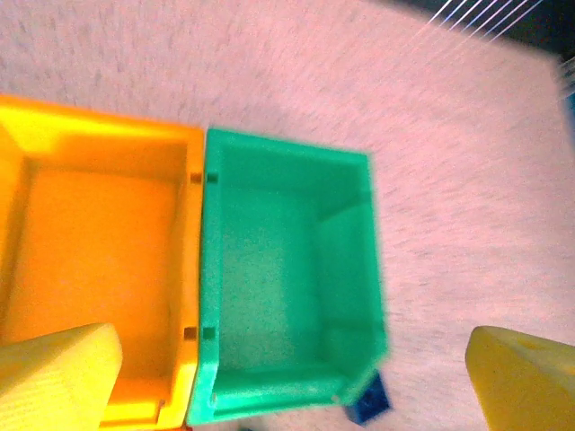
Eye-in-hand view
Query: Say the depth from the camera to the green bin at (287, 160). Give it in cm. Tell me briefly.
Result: Depth: 24.8 centimeters.
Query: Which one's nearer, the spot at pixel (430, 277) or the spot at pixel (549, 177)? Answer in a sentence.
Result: That would be the spot at pixel (430, 277).
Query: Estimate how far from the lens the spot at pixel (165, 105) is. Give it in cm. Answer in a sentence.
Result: It's roughly 29.5 centimeters from the lens.
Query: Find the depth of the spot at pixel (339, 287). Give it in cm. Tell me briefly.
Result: Somewhere near 27.0 centimeters.
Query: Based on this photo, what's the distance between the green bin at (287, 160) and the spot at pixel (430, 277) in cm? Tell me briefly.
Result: Around 20.3 centimeters, point to point.
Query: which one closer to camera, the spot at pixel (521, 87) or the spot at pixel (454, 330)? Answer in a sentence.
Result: The closer one is the spot at pixel (454, 330).
